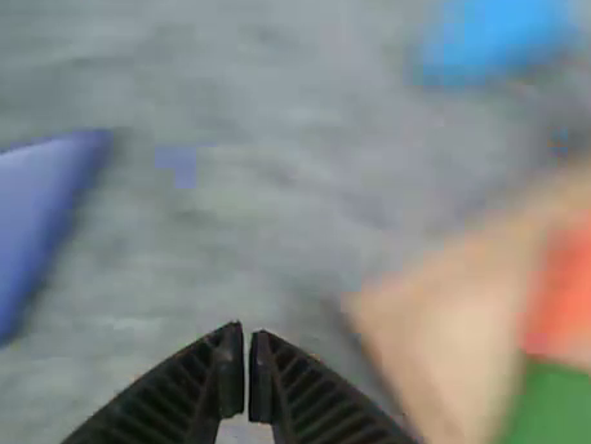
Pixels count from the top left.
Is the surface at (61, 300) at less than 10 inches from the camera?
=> Yes.
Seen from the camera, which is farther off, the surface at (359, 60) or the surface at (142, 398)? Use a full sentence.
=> As for the surface at (359, 60) and the surface at (142, 398), the farther away is the surface at (359, 60).
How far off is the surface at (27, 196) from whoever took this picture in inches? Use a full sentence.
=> In this image, the depth of the surface at (27, 196) is roughly 5.4 inches.
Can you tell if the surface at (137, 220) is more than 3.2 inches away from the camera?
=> Yes.
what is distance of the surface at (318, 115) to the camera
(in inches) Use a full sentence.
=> The surface at (318, 115) lies at roughly 5.6 inches from the camera.
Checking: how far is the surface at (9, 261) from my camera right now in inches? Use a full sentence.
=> The distance between the lens and the surface at (9, 261) is 5.5 inches.
